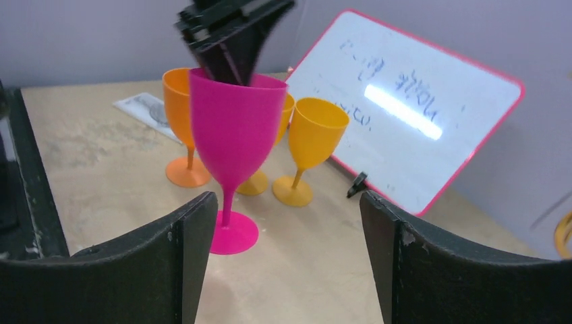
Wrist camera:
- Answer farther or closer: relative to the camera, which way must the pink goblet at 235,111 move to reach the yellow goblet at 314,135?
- farther
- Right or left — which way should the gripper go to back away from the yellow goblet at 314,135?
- left
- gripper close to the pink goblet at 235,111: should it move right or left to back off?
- right
